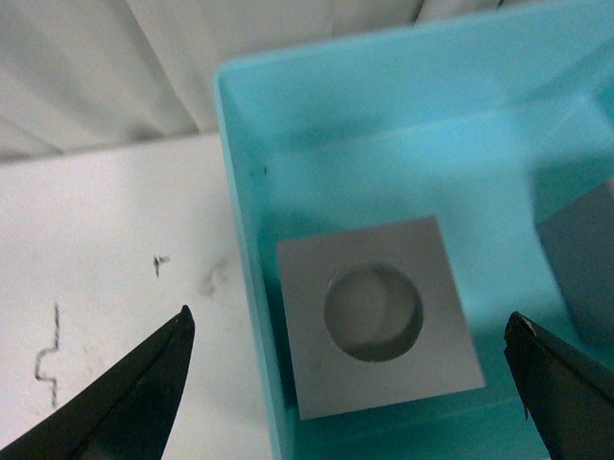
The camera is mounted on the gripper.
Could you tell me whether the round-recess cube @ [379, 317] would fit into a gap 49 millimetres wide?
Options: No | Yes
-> No
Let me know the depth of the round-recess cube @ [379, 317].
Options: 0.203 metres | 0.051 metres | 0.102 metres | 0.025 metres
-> 0.203 metres
